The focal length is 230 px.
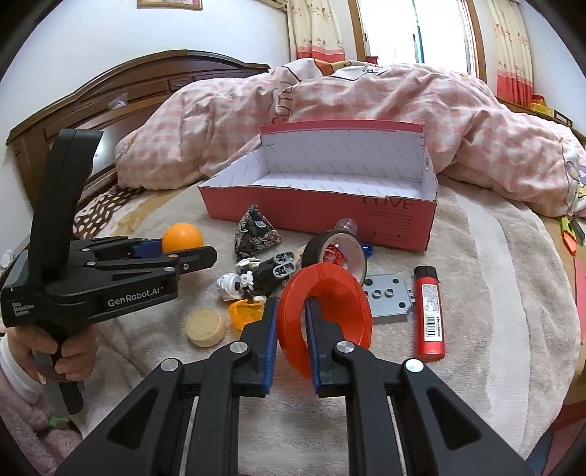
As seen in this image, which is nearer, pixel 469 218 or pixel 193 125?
pixel 469 218

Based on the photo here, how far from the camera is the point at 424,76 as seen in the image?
0.793 feet

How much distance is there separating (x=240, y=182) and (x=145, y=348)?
281 mm

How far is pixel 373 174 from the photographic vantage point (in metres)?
0.326

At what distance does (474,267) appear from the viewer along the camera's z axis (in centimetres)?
15.9

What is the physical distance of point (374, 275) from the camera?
6.76 inches

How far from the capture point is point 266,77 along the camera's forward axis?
36.3 centimetres

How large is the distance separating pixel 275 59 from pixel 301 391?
8.523ft

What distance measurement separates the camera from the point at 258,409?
0.351ft

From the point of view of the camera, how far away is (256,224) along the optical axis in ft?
0.686

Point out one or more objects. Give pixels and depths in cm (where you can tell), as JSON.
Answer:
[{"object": "red lighter", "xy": [430, 311], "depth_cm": 13.0}, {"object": "wooden disc", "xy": [205, 326], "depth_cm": 14.8}, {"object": "orange ball", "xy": [182, 237], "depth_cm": 17.0}, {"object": "red ring", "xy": [326, 315]}, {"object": "grey plate", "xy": [388, 298], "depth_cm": 15.2}, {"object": "black tape roll", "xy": [335, 253], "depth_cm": 16.6}]

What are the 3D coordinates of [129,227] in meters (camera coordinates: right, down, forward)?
(-0.324, -0.037, 0.361)

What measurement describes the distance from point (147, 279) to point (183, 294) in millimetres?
94

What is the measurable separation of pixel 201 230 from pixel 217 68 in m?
1.598

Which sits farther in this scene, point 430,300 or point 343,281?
point 430,300

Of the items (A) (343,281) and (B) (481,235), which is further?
(B) (481,235)

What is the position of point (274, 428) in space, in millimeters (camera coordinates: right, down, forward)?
(-11, 103, 96)

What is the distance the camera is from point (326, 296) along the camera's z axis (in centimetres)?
11.9
